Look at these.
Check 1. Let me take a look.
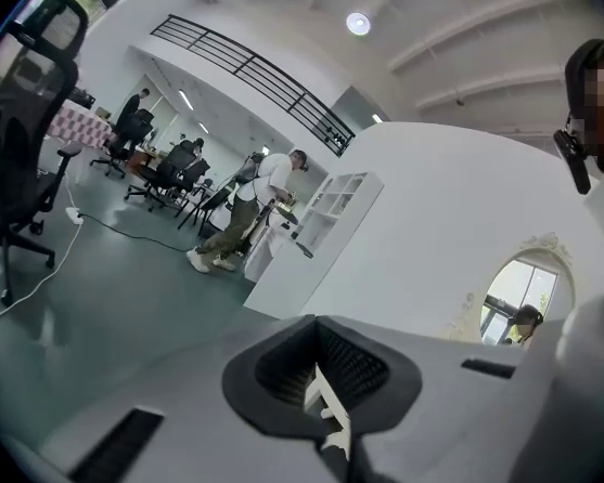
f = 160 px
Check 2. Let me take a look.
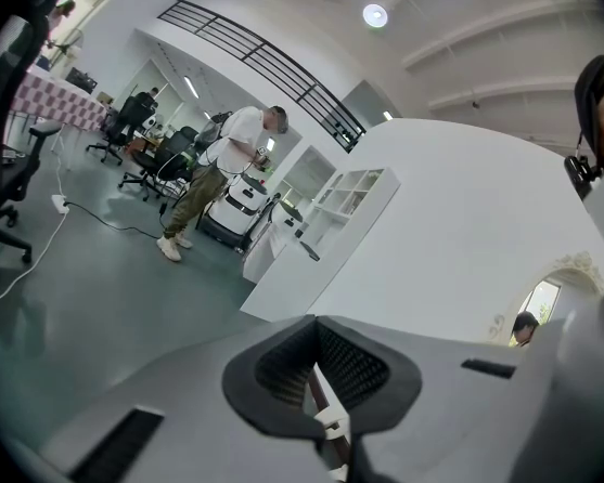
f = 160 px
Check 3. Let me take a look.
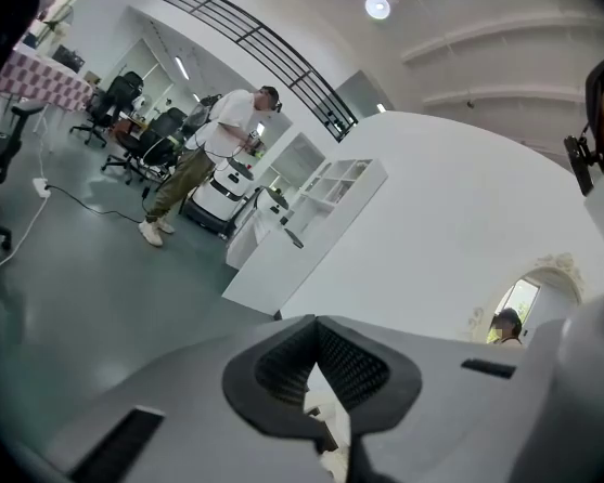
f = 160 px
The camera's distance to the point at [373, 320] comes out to ninety centimetres.
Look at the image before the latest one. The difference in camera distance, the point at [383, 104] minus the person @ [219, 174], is two hundred forty-five centimetres.
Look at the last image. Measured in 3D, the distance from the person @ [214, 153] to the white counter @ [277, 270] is one hundred eleven centimetres.
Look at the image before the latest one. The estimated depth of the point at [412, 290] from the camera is eighty-seven centimetres.
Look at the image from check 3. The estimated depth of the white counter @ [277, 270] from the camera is one hundred forty-five centimetres.
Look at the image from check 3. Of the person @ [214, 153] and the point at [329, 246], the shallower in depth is the person @ [214, 153].
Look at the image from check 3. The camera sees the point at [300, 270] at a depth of one hundred fifty-four centimetres.
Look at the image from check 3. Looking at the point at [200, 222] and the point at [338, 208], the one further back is the point at [200, 222].
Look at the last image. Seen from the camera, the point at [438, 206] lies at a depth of ninety-three centimetres.
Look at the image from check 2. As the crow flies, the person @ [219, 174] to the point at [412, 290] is one hundred seventy centimetres.
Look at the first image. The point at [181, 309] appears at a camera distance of one hundred one centimetres.
